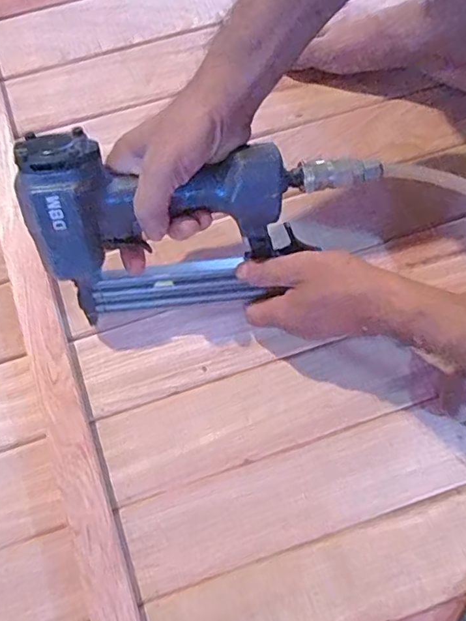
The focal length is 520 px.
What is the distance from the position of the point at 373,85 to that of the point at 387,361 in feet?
1.006

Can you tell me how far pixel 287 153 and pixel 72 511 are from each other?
0.408 m

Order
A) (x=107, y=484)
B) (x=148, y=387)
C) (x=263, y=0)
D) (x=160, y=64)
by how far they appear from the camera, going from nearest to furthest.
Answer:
(x=263, y=0)
(x=107, y=484)
(x=148, y=387)
(x=160, y=64)

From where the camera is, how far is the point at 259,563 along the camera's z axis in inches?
17.97

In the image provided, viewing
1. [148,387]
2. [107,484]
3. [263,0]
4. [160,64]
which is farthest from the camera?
[160,64]

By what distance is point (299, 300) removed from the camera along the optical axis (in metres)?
0.423

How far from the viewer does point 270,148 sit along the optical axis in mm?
388

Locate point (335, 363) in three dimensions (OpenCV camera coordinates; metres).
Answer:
(0.094, 0.049, 0.504)

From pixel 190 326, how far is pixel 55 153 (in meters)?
0.213

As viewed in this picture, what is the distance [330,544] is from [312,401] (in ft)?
0.395

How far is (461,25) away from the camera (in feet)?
1.690

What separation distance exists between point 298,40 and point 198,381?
0.972 feet

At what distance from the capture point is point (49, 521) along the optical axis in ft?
1.449

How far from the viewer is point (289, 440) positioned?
1.586 feet

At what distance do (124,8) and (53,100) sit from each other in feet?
0.488

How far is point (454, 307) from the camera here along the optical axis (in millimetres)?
382

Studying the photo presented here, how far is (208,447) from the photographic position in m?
0.473

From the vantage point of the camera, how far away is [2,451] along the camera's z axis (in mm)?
450

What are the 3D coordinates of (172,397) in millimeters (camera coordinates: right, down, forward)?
(-58, 80, 482)

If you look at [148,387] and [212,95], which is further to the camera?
[148,387]

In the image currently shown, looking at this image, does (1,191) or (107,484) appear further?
(1,191)

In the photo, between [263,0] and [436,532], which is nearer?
[263,0]

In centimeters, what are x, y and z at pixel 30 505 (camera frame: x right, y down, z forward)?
(-17.7, 17.0, 44.3)
